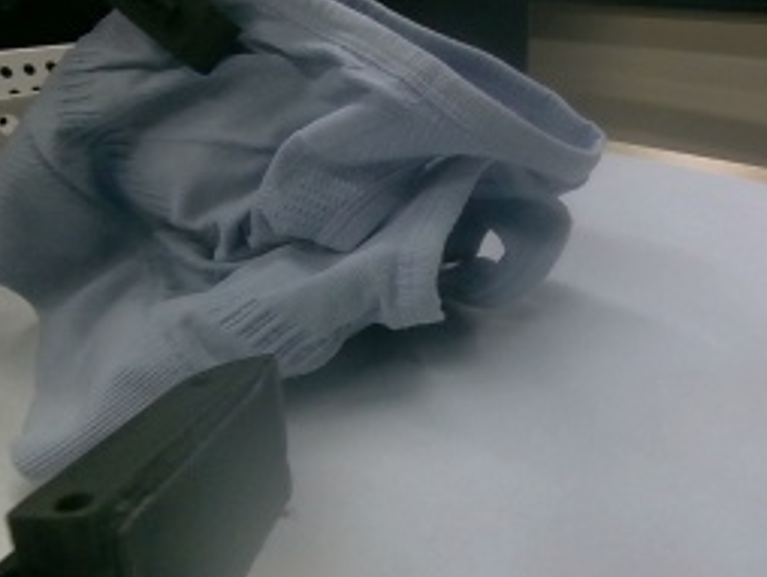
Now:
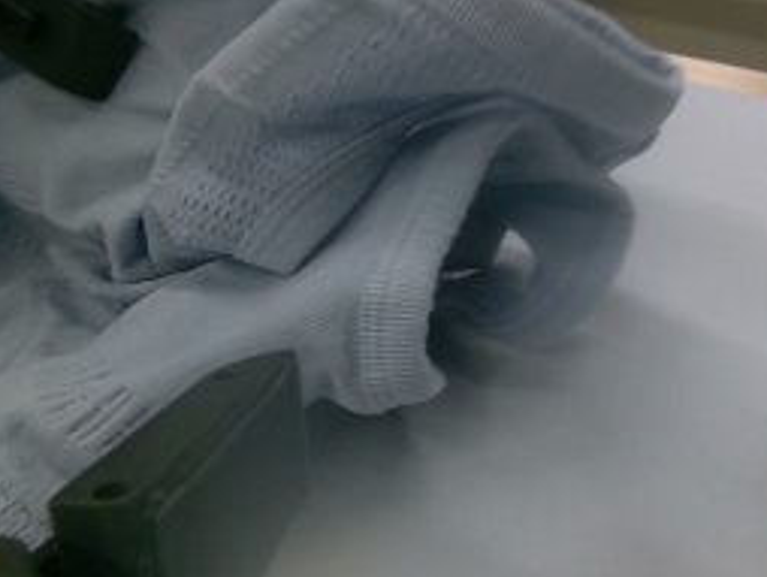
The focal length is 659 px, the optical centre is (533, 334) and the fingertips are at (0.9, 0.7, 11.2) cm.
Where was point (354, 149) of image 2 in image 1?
[391, 179]
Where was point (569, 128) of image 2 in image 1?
[529, 170]
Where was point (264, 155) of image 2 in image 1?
[336, 181]
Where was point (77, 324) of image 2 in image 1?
[183, 289]
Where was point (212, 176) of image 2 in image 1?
[303, 192]
